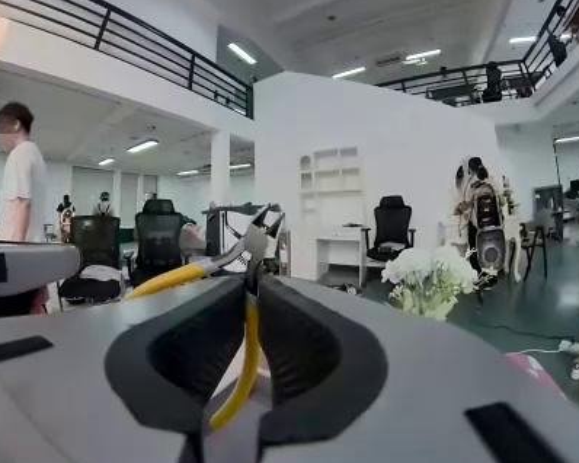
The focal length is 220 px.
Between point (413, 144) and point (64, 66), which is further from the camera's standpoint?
point (413, 144)

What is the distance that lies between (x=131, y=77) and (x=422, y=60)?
8.42 metres

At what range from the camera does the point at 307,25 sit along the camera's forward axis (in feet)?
15.27

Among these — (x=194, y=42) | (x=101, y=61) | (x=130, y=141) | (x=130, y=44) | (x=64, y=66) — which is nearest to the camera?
(x=64, y=66)

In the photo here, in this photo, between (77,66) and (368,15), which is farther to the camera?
(368,15)

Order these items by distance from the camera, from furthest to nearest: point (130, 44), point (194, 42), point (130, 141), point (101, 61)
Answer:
point (130, 141) → point (194, 42) → point (130, 44) → point (101, 61)

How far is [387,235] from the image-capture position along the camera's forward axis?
3152 millimetres

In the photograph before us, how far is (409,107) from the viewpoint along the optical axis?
2.93 meters

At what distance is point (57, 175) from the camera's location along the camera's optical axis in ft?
14.04

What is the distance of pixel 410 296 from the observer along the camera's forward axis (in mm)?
389

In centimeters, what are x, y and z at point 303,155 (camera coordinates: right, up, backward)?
(26.4, 129.5, -366.0)

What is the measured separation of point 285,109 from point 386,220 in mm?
2673

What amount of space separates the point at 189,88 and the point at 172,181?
4299mm

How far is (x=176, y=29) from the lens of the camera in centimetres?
251.2

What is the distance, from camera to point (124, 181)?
5.75 metres

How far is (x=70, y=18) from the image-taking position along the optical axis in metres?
1.07

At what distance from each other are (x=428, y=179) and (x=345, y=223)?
139.6 centimetres

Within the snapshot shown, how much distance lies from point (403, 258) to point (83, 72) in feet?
10.66

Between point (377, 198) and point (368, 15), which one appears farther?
point (368, 15)

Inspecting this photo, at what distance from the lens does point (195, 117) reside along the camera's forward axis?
292.5 cm

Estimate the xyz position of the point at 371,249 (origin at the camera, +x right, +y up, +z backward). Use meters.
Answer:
(1.117, -0.271, -3.069)

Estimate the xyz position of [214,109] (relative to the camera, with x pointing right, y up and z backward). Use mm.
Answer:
(-1264, 2056, -3236)

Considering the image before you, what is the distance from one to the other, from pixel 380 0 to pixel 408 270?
7.07 meters
